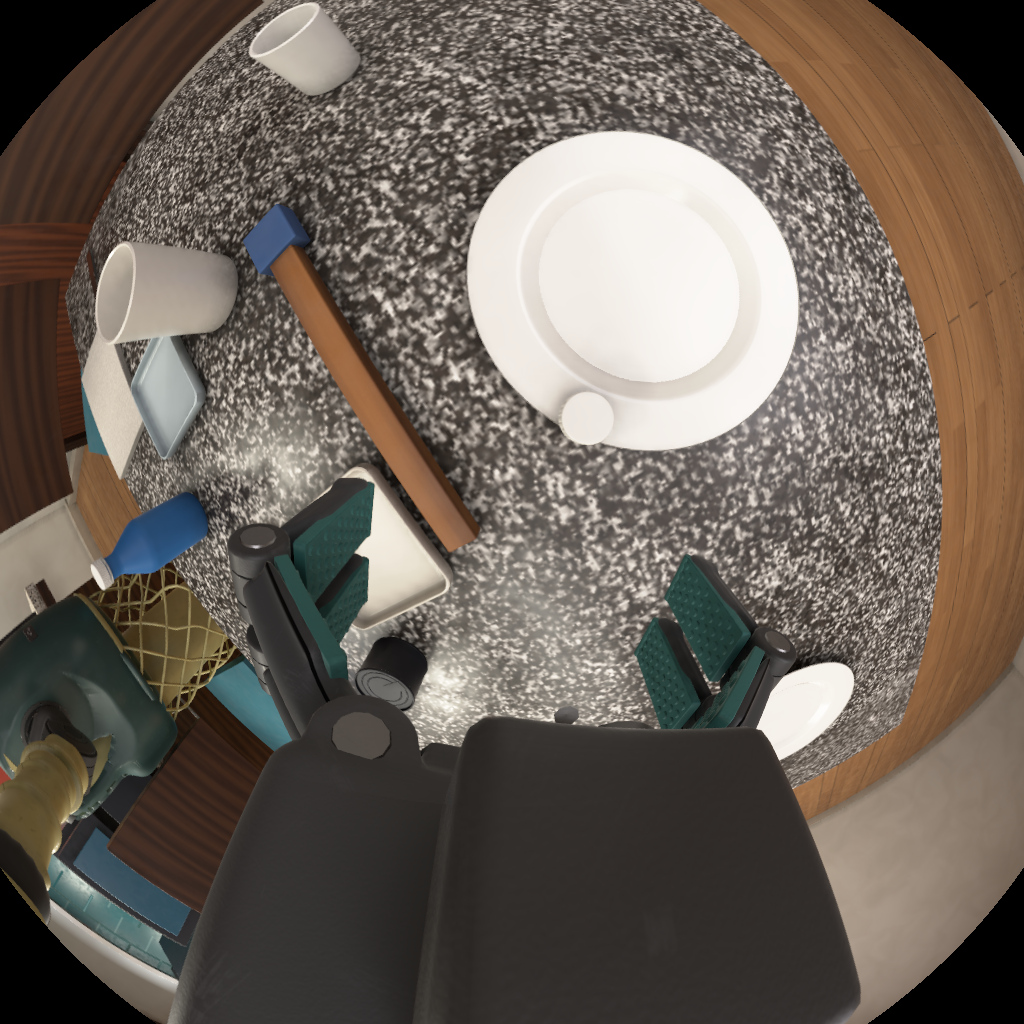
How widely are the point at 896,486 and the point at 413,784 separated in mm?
487

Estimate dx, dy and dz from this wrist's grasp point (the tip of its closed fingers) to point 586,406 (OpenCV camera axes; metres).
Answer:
(0.046, -0.095, 0.105)

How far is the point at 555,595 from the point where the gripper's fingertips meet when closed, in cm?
22.3

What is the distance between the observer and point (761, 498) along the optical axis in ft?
0.938

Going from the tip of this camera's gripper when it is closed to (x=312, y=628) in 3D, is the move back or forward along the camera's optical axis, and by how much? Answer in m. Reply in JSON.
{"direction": "back", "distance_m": 0.076}

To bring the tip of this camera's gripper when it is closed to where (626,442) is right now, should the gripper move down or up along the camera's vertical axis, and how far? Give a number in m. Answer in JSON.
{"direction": "up", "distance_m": 0.077}

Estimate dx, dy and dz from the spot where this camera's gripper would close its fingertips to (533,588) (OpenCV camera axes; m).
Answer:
(0.017, 0.047, 0.213)

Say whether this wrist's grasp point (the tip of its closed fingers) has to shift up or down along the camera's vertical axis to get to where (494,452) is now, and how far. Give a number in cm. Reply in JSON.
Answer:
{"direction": "up", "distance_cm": 7.3}

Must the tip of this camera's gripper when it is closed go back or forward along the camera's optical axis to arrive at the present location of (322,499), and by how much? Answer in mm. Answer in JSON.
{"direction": "back", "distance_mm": 34}

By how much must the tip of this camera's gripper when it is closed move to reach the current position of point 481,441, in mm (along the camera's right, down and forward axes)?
(-28, -82, 164)

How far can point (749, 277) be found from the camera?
208 millimetres

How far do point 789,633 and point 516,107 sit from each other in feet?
1.943

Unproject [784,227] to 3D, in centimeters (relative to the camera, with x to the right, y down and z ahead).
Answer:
(22.8, -23.8, 19.0)

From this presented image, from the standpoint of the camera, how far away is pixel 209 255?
0.213 metres

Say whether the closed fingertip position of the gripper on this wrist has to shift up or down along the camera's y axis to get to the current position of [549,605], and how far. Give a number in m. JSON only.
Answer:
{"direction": "down", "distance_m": 0.065}

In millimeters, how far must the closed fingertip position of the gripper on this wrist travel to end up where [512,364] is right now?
179

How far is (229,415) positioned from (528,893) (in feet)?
1.454

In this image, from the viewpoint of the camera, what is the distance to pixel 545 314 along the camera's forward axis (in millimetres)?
248

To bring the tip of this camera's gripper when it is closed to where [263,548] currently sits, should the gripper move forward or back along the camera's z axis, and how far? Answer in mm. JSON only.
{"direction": "back", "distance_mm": 63}

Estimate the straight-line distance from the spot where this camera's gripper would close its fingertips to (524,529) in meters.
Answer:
0.190
